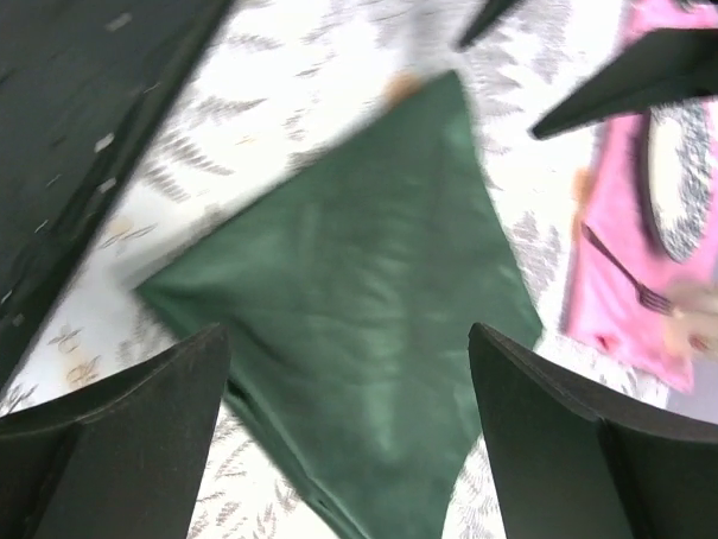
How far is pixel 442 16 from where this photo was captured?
31.4cm

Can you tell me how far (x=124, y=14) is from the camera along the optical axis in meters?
0.193

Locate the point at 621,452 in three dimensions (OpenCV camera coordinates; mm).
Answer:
(37, 26, 65)

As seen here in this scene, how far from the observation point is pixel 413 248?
0.303 m

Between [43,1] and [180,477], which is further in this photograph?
[43,1]

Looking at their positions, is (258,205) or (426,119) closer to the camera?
(258,205)

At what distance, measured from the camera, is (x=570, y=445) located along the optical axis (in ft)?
0.264

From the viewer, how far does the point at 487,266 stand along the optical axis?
0.353 meters

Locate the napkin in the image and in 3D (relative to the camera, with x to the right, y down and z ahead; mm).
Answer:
(353, 329), at (-4, 35, 276)

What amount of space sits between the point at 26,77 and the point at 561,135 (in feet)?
1.304

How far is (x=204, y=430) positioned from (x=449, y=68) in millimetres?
287

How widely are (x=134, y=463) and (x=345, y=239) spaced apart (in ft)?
0.643

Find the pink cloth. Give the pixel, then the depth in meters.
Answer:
(614, 305), 0.475 meters

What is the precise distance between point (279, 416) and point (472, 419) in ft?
0.580

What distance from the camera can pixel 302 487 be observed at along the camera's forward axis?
0.248 m

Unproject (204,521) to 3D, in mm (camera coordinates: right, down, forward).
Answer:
(-75, 123, 223)

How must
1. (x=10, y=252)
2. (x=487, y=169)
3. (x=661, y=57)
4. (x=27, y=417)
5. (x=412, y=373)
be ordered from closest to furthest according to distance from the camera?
(x=27, y=417) → (x=10, y=252) → (x=661, y=57) → (x=412, y=373) → (x=487, y=169)

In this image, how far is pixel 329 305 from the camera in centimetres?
26.3

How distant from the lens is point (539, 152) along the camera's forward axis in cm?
39.7
